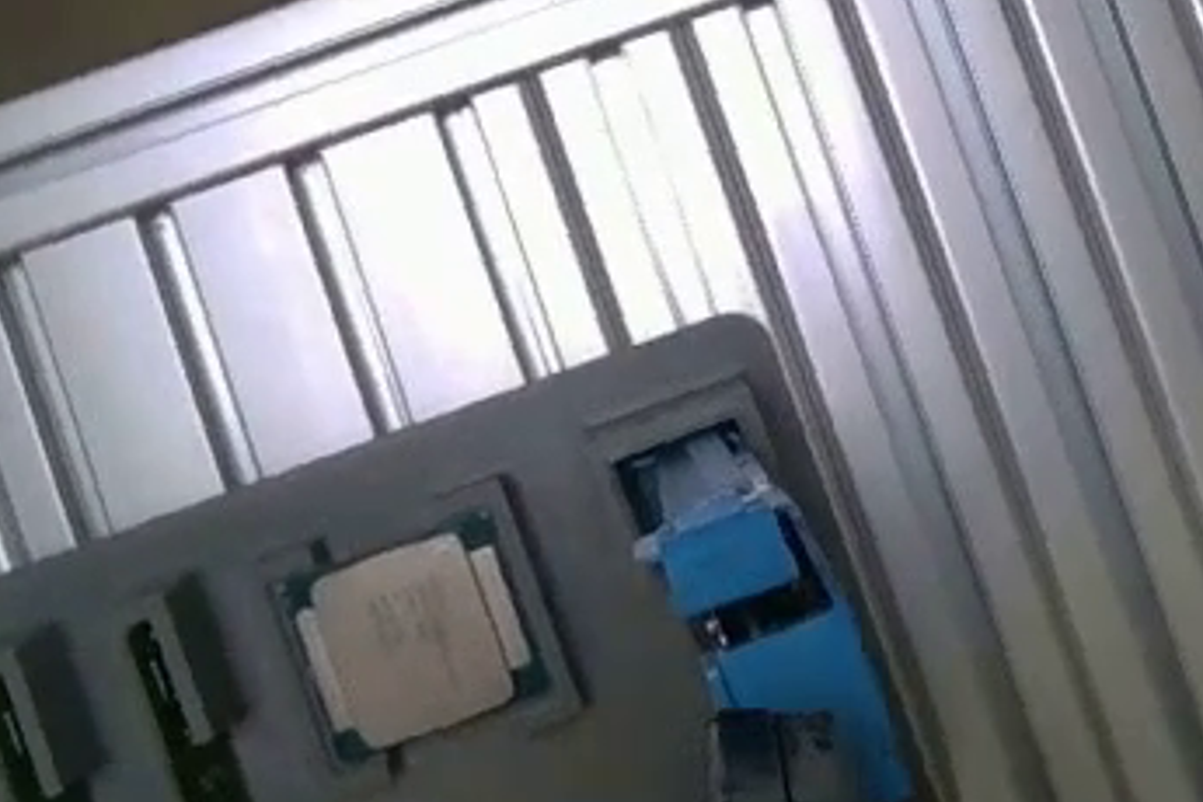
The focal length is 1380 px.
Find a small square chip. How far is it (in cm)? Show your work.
Pixel: (416, 639)
Edge pixels: (312, 676), (514, 609)
Apparent span = √((514 - 312)² + (676 - 609)²) = 213 px
Actual span ≈ 4.9 cm
Depth = focal length × actual span / apparent span = 1380 × 4.9 / 213 = 31.7 cm
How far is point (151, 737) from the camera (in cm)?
29.6
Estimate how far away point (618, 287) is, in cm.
33.7
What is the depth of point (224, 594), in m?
0.324
